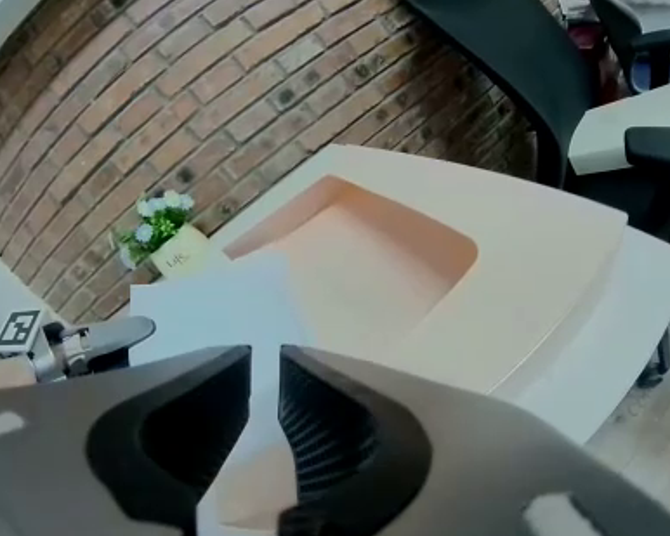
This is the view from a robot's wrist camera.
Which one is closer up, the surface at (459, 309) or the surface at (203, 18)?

The surface at (459, 309).

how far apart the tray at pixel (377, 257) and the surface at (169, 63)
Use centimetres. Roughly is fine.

About 55 cm.

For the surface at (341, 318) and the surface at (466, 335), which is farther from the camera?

The surface at (341, 318).

